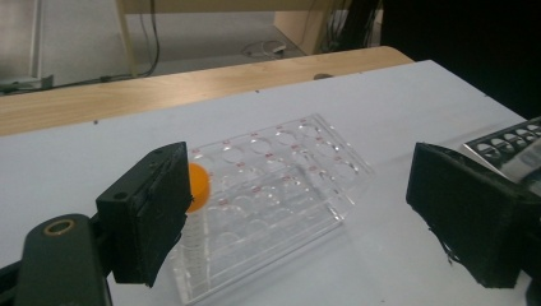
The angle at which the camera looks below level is 46 degrees.
